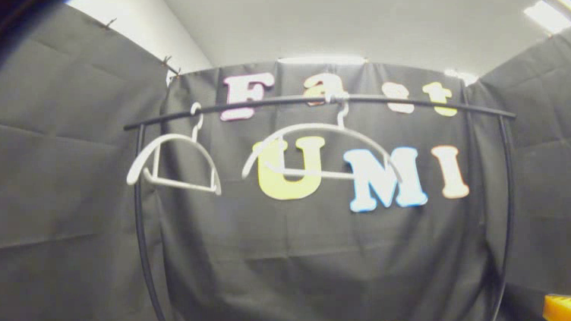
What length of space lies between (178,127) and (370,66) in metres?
1.061

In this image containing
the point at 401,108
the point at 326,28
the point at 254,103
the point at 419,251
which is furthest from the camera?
the point at 326,28

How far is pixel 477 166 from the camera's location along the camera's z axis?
2.907 ft

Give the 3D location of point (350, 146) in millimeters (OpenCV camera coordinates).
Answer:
(286, -79, 1059)

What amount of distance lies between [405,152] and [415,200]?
23.4 centimetres

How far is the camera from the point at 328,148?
1061 millimetres

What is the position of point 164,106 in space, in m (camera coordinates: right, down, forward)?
(-0.673, -0.371, 1.217)

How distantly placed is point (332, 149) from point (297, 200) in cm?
31.3

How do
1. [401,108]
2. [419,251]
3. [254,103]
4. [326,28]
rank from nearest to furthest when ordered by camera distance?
[254,103], [419,251], [401,108], [326,28]

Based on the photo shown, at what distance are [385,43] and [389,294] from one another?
8.684 ft

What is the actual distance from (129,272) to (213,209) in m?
0.477

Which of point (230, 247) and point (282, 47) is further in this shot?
point (282, 47)

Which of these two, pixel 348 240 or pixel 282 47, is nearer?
pixel 348 240

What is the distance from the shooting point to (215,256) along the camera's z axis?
86.7cm

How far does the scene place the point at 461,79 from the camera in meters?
1.109

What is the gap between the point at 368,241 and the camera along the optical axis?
0.830 meters

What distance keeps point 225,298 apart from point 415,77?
1.523 meters

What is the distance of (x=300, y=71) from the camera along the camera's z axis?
1.259 metres

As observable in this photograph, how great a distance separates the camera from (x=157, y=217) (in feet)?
3.132

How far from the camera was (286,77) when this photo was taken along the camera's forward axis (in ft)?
4.084

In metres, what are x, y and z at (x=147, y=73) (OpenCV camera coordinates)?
(-0.769, -0.591, 1.127)

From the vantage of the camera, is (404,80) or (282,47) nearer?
(404,80)

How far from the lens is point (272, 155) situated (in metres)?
1.037
